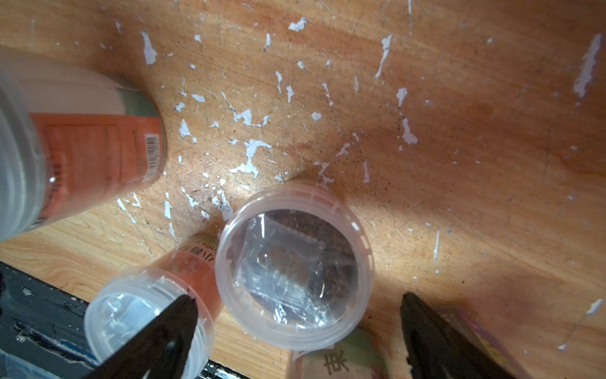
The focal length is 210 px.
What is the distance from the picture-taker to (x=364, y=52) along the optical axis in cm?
12.4

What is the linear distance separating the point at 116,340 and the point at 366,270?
0.14 metres

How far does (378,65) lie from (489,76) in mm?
60

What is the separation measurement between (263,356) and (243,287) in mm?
135

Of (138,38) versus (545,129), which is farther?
(138,38)

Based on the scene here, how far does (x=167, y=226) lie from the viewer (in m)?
0.17

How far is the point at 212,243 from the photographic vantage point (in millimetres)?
160

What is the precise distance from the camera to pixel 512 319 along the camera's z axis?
14.7 cm

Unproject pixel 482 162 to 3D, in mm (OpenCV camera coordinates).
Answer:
(112, -12, 128)

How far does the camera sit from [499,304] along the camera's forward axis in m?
0.15

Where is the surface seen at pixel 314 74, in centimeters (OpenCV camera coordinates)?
(1.1, -6.3, 13.1)

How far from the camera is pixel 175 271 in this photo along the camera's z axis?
124mm

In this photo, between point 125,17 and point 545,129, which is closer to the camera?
point 545,129

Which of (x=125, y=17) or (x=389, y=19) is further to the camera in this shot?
(x=125, y=17)

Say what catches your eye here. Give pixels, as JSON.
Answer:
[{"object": "clear-lidded seed container", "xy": [294, 266]}]

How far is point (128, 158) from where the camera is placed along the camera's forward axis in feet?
0.42

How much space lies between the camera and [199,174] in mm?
158

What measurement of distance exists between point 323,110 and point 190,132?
9.5cm
